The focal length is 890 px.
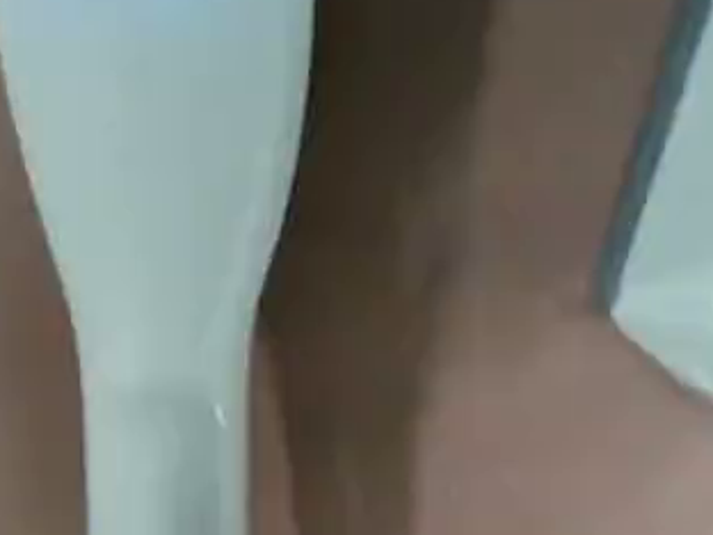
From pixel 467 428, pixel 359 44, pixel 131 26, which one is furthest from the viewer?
pixel 467 428

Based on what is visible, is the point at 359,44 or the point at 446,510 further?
the point at 446,510

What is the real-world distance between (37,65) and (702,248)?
0.381ft

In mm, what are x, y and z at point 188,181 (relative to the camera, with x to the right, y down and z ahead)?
(-22, -11, 117)

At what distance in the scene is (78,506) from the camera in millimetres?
180

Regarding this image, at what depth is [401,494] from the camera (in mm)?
185

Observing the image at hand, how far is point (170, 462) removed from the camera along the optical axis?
12.2cm

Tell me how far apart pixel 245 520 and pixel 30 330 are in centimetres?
6.3

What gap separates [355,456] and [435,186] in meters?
0.057

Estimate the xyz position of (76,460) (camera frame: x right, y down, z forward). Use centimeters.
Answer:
(-5.8, 4.0, 17.6)

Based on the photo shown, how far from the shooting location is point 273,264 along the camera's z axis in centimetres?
16.4

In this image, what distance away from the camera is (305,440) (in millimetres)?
178

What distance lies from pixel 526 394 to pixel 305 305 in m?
0.047

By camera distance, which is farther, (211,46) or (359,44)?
(359,44)

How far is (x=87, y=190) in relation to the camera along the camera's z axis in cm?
11.6

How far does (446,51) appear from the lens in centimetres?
15.3

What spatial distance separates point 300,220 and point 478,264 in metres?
0.033

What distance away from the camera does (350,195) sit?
16.1cm

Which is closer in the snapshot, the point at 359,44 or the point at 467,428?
the point at 359,44

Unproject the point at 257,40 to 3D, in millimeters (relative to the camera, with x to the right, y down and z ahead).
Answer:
(-13, -29, 116)

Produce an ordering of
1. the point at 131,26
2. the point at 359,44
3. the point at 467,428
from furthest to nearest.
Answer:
the point at 467,428 → the point at 359,44 → the point at 131,26

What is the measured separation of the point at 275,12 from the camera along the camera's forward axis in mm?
117

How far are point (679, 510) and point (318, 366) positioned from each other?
8.3cm
